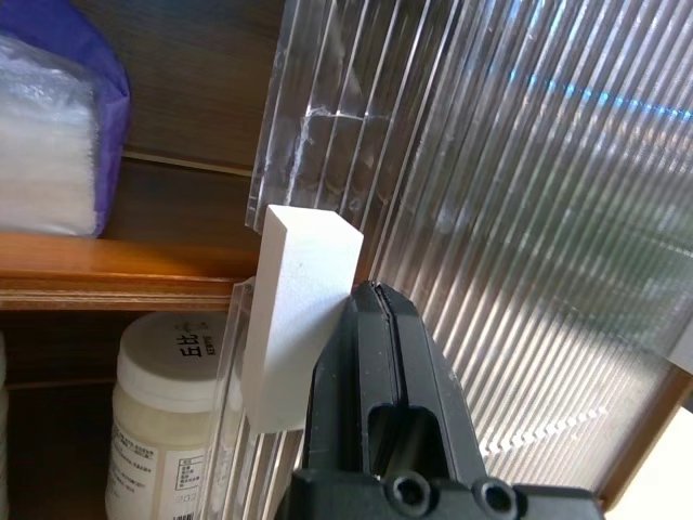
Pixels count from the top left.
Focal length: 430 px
Can you see whether the spot at pixel column 25, row 282 or the little white door handle located at column 299, row 315 is farther from the camera?

The spot at pixel column 25, row 282.

In the actual world, the little white door handle located at column 299, row 315 is how far from the spot at pixel column 110, row 283?

Roughly 9.1 cm.

Tell me the distance from the viewpoint to the spot at pixel column 110, row 283.

Roughly 15.1 cm.

Could you work out the distance between the spot at pixel column 642, row 29 and the spot at pixel column 296, row 376?

Roughly 16.5 cm.

Can you measure the spot at pixel column 259, row 313 to the spot at pixel column 25, row 282?

Roughly 9.9 cm.

What's the depth to the spot at pixel column 362, row 209?

Roughly 12.4 cm.

Is the spot at pixel column 642, row 29 or the spot at pixel column 296, row 376 the nearer one?

The spot at pixel column 296, row 376.

Next, the distance between the spot at pixel column 269, row 309 and the spot at pixel column 362, row 209.

Roughly 4.4 cm.

